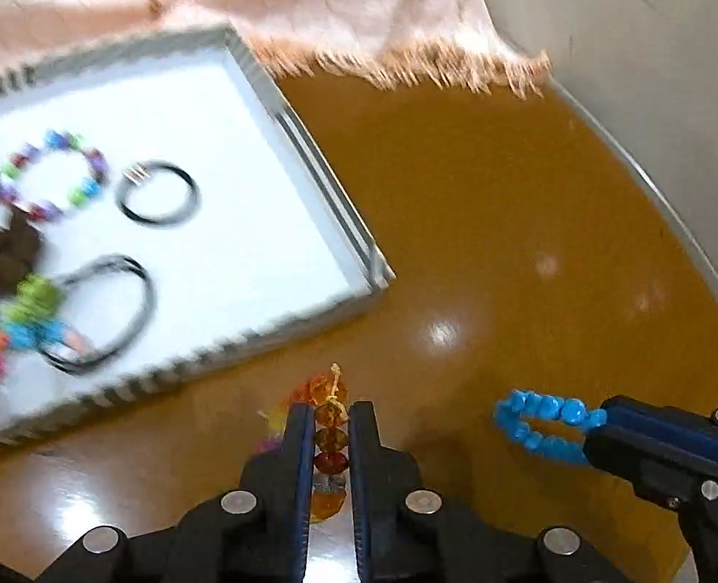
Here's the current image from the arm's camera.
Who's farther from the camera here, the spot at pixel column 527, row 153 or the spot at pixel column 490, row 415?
The spot at pixel column 527, row 153.
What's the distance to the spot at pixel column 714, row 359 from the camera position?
About 32.7 centimeters.
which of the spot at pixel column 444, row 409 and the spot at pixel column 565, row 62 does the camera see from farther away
The spot at pixel column 565, row 62.
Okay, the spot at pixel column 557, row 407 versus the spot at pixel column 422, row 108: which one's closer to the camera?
The spot at pixel column 557, row 407.
